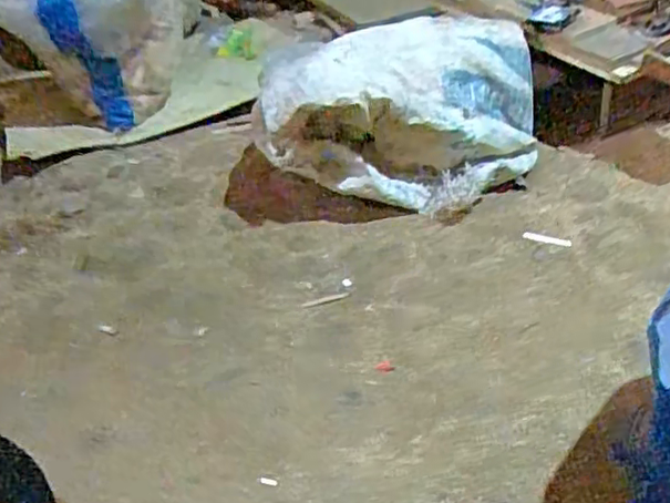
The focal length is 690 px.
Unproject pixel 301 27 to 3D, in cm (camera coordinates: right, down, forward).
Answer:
(-8.3, -60.3, 194.1)

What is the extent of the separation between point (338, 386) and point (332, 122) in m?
0.389

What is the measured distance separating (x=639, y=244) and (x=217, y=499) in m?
0.681

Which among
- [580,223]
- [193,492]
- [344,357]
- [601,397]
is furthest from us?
[580,223]

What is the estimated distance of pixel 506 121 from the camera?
1.166 m

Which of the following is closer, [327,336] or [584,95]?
[327,336]

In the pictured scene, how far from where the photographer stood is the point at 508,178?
112.0 centimetres

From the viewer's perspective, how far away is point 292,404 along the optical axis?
810 mm

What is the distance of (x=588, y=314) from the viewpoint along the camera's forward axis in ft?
2.969

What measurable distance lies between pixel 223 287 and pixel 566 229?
52.3cm

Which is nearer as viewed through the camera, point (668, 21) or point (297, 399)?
point (297, 399)

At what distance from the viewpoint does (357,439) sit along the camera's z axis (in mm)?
771

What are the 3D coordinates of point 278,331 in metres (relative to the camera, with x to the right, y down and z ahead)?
(-0.073, 0.109, 0.924)

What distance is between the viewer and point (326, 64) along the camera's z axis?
1.029m

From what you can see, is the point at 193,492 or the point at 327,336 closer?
the point at 193,492

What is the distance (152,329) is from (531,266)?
541 mm

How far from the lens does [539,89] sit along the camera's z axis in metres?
1.228

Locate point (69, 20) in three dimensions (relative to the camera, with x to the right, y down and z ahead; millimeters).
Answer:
(-461, -400, 1293)

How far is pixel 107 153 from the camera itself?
1.343 metres

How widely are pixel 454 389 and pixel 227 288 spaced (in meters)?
0.359

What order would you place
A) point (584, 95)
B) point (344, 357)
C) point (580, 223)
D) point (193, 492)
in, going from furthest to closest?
1. point (584, 95)
2. point (580, 223)
3. point (344, 357)
4. point (193, 492)

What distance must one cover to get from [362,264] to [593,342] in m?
0.344

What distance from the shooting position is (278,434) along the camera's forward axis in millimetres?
780
